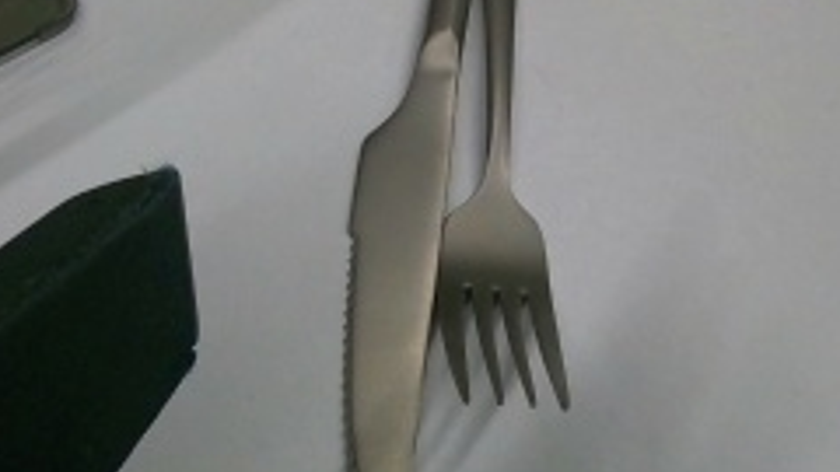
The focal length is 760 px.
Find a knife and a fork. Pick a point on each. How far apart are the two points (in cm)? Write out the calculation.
Knife: pixel (397, 211), depth ≈ 16.8 cm
Fork: pixel (491, 263), depth ≈ 16.3 cm
Offset in the image plane ≈ 2.3 cm
Depth offset = 16.8 - 16.3 = 0.5 cm
Total distance = √(offset in the image plane² + depth offset²) = √(2.3² + 0.5²) = 2.4 cm
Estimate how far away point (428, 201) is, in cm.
17.0
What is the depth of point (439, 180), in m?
0.175
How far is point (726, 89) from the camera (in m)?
0.216
